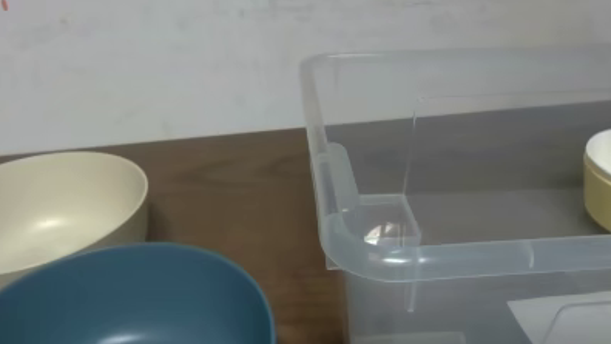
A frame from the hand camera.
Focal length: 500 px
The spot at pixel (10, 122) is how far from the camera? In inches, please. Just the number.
21.7
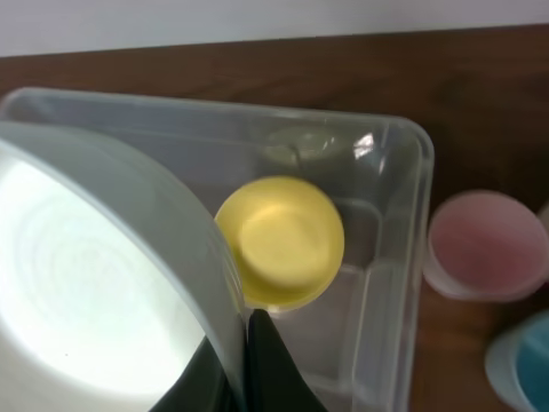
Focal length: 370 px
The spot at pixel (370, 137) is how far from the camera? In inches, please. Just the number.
11.1
